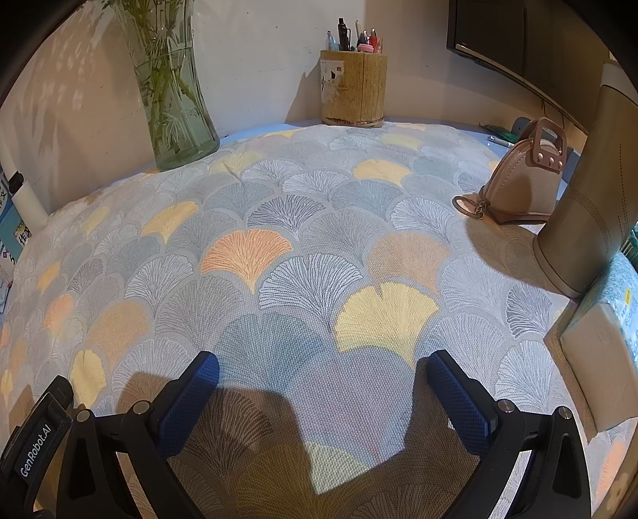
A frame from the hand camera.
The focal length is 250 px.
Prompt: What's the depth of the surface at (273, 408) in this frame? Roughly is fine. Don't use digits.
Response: ten centimetres

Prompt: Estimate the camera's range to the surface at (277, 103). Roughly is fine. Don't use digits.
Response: thirty centimetres

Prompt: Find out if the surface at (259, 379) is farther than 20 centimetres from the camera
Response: nope

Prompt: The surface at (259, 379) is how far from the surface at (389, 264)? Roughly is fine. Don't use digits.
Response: nine centimetres

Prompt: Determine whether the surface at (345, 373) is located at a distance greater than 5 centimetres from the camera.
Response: yep

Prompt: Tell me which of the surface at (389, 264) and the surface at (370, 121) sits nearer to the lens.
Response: the surface at (389, 264)

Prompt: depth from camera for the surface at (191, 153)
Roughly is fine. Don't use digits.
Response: twenty-five centimetres

